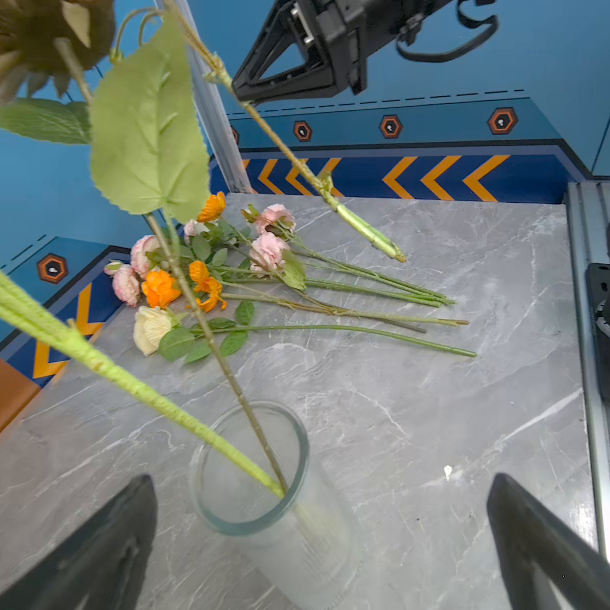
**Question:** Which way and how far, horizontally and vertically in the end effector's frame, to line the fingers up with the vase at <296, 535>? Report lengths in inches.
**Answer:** It's 0.5 inches left and 4.1 inches down in the gripper's frame.

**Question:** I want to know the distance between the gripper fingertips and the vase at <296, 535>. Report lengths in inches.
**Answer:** 4.7 inches, roughly.

